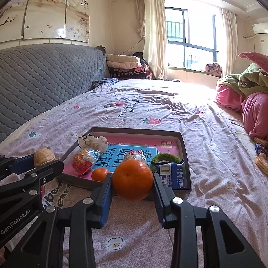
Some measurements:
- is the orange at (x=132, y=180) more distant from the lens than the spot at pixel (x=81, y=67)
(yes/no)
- No.
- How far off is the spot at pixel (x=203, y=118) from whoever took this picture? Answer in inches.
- Estimated at 20.9 in.
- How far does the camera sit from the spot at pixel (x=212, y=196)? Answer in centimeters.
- 20.5 cm from the camera.
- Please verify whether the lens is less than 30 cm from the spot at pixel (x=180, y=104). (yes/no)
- No.
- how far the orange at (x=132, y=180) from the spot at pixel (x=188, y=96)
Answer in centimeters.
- ~89.5 cm
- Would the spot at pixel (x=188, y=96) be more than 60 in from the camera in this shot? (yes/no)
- No.
